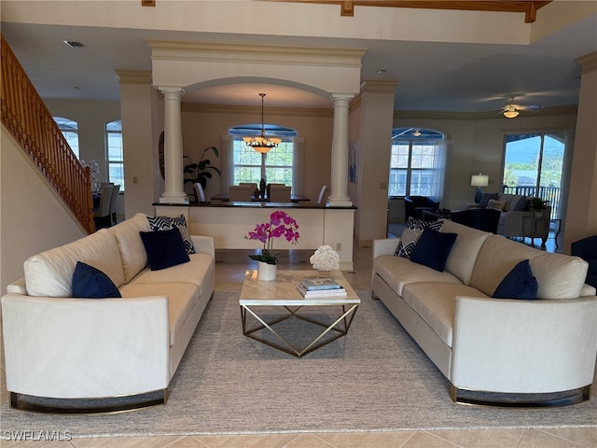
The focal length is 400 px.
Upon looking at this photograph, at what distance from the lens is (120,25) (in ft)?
14.0

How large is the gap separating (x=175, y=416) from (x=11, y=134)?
3364 millimetres

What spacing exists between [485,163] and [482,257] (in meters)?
7.83

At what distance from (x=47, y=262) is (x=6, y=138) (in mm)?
2392

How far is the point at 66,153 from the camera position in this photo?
16.6 feet

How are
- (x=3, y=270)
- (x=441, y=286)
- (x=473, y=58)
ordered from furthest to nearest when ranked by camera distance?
(x=473, y=58) → (x=3, y=270) → (x=441, y=286)

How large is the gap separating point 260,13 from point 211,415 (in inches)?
157

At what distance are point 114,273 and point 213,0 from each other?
3116 mm

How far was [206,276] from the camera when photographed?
142 inches

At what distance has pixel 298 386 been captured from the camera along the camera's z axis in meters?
2.54

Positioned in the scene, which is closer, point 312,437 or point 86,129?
point 312,437

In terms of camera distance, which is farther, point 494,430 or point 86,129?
point 86,129

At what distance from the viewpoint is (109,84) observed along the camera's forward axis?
7.27 metres

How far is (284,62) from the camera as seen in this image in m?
5.02

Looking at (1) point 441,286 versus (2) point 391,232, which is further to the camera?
(2) point 391,232

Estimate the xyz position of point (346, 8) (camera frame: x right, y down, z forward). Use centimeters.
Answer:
(52, -235, 439)

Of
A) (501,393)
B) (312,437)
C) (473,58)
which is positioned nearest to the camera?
(312,437)

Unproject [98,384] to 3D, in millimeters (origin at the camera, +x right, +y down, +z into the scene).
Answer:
(-1085, 867, 2184)

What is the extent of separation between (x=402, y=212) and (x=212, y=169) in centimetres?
509

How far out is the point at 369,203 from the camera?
7.12 metres

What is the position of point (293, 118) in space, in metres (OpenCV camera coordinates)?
(-0.12, -2.53, 9.64)

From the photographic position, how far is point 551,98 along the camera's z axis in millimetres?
7855

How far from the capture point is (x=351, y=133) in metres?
8.22
